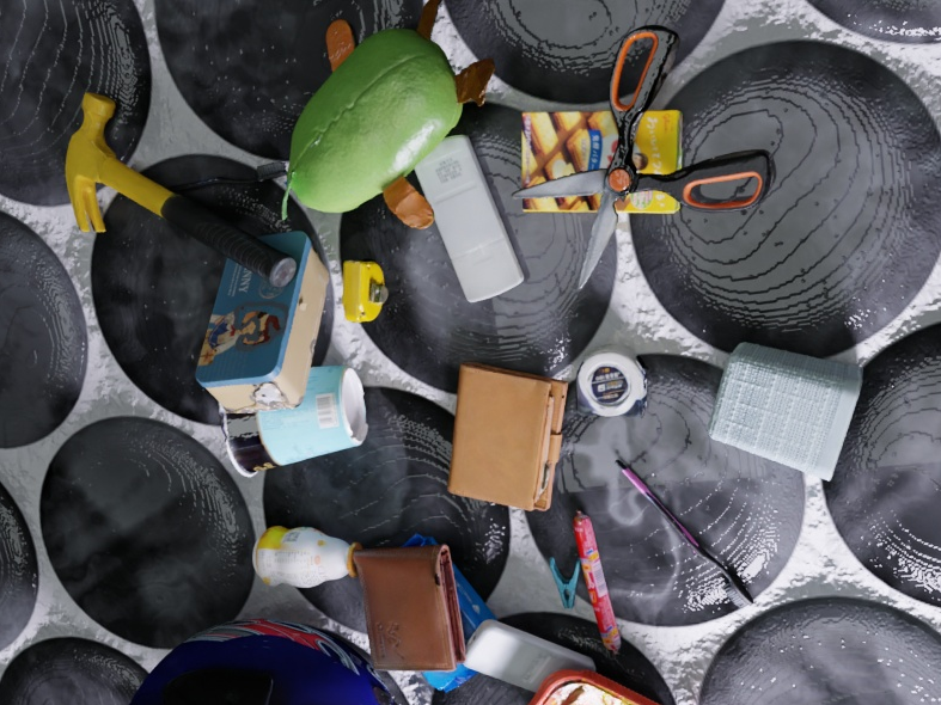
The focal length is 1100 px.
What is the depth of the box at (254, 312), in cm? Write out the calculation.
Opposite edges: (288, 232), (242, 413)
True size ≈ 17.5 cm
Size in pixels = √((288 − 242)² + (413 − 232)²) = 187 px
Distance = focal length × true size / size in pixels = 1100 × 17.5 / 187 = 102.9 cm
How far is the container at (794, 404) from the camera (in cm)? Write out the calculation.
Opposite edges: (720, 383), (850, 425)
True size ≈ 11.9 cm
Size in pixels = √((850 − 720)² + (425 − 383)²) = 137 px
Distance = focal length × true size / size in pixels = 1100 × 11.9 / 137 = 95.5 cm
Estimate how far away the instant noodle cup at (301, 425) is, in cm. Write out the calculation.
Opposite edges: (226, 440), (365, 400)
True size ≈ 14.1 cm
Size in pixels = √((365 − 226)² + (440 − 400)²) = 145 px
Distance = focal length × true size / size in pixels = 1100 × 14.1 / 145 = 107.0 cm
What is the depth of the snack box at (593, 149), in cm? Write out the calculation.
Opposite edges: (521, 161), (682, 161)
True size ≈ 14.2 cm
Size in pixels = 682 − 521 = 161 px
Distance = focal length × true size / size in pixels = 1100 × 14.2 / 161 = 97.0 cm
